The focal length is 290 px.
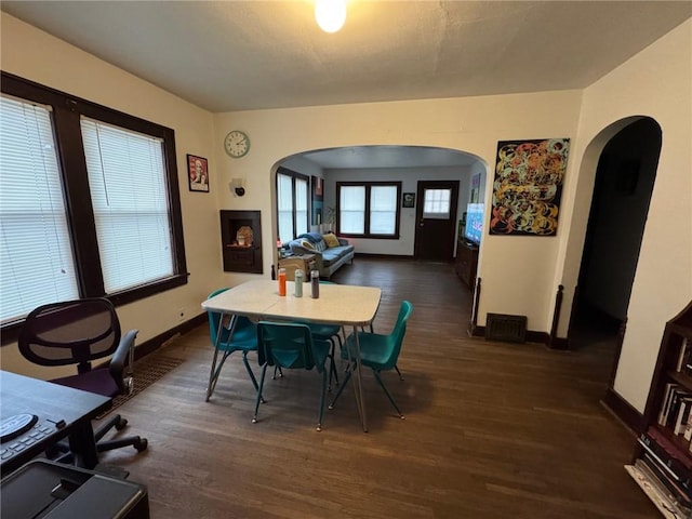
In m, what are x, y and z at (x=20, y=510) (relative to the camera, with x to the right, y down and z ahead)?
(-0.84, 0.64, 0.74)

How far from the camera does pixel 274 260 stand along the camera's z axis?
3.78 meters

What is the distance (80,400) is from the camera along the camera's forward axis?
1.14 meters

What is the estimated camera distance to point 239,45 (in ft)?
6.72

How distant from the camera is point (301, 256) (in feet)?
16.9

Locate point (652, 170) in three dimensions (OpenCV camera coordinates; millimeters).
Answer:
(3423, -996, 3201)

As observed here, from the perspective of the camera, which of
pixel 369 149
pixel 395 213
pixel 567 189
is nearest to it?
pixel 567 189

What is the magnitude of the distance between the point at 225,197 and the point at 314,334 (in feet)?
7.73

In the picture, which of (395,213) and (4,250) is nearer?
(4,250)

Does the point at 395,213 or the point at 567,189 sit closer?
the point at 567,189

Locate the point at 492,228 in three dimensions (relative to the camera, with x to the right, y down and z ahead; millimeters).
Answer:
(1577, -332, 3086)

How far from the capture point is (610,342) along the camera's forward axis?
10.5 ft

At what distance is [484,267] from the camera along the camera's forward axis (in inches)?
126

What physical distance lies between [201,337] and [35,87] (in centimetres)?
247

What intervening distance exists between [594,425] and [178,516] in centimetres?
261

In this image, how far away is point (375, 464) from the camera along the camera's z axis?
1.68 m

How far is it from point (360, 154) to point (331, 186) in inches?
106

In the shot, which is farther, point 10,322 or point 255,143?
point 255,143

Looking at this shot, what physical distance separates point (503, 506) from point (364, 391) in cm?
111

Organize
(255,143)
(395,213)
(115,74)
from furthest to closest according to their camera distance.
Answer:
1. (395,213)
2. (255,143)
3. (115,74)

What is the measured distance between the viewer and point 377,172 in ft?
25.5

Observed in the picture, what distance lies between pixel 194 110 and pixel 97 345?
2685 mm

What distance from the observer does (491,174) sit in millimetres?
3010
